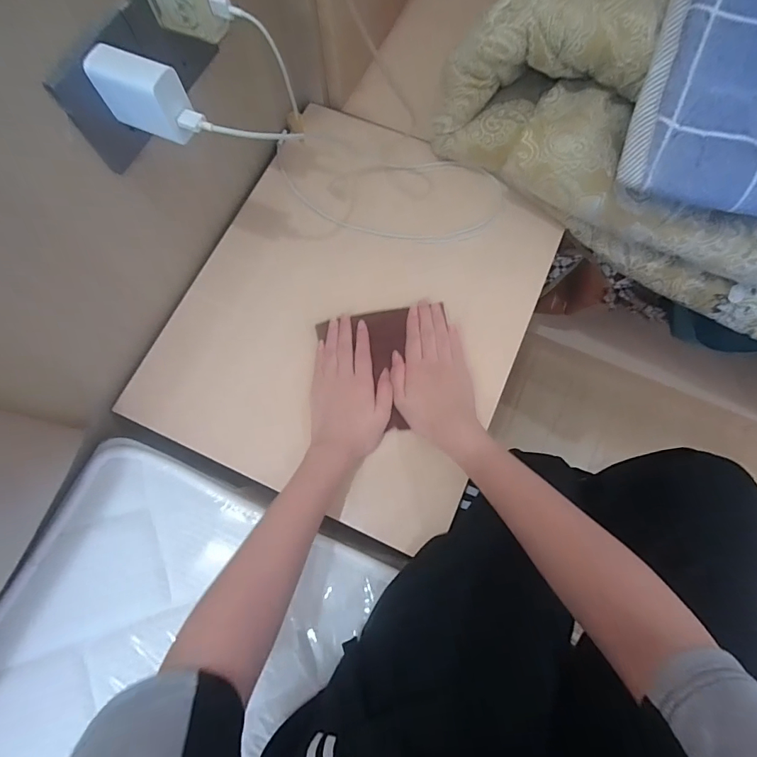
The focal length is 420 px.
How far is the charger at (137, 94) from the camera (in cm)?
33.4
